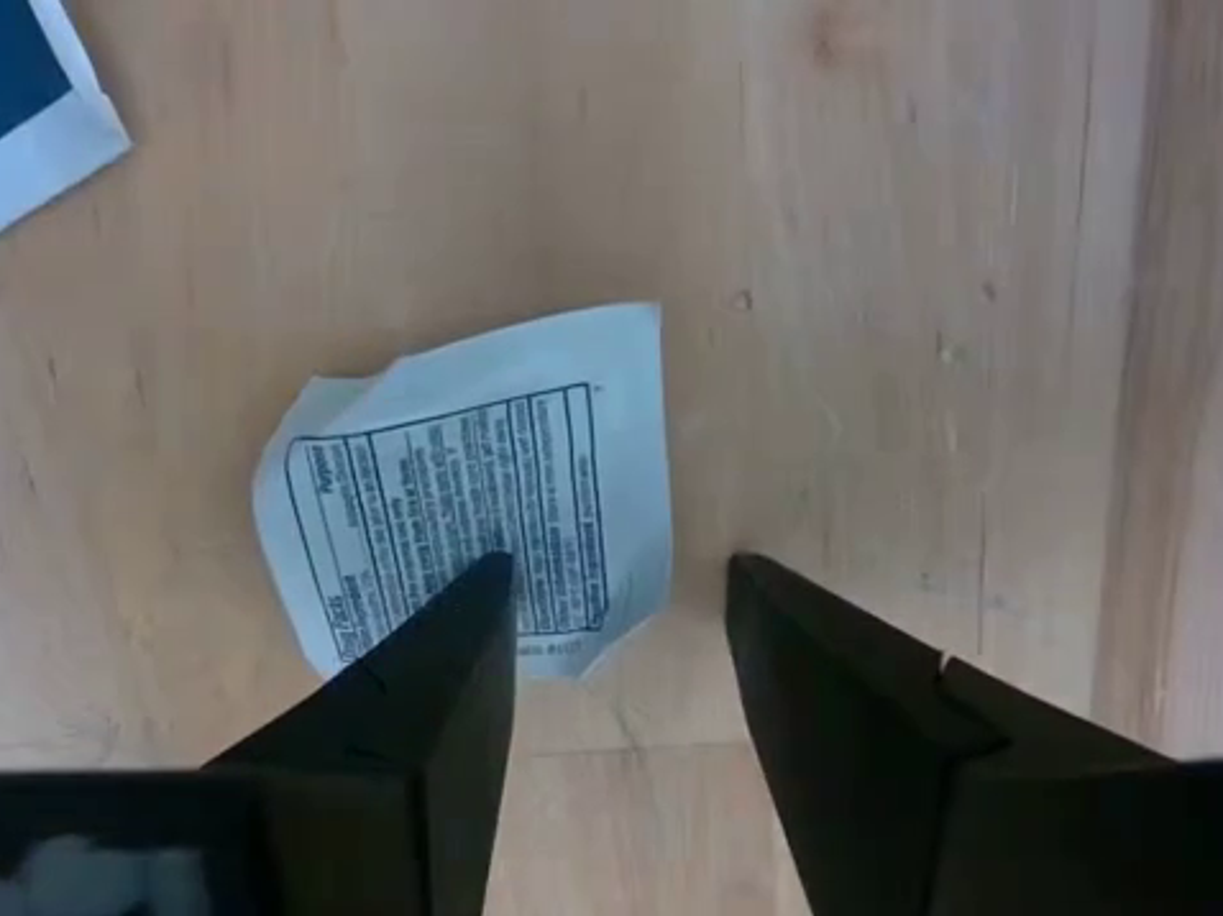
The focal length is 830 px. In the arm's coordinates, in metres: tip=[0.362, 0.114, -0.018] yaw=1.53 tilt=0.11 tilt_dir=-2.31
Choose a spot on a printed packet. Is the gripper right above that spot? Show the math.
Printed packet: at (479, 523)
Going straight down, the gripper lands at: (643, 598)
Offset right in the picture ≈ -0.020 m
Offset up in the picture ≈ 0.013 m
Picture right, in the arm's axes = (cos(yaw), sin(yaw)) = (cos(1.53), sin(1.53)) = (0.041, 0.999)
Picture up, in the arm's axes = (-sin(yaw), cos(yaw)) = (-0.999, 0.041)
Move = offset right × picture right + offset up × picture up = -0.020 × (0.041, 0.999) + 0.013 × (-0.999, 0.041) = (-0.014, -0.019) m
Goal = tip + move = (0.362, 0.114) + (-0.014, -0.019) = (0.348, 0.095) m
Distance to move = √((-0.014)² + (-0.019)²) = 0.024 m
Lined up (within 0.02 m)? 0.024 ≥ 0.02, so no
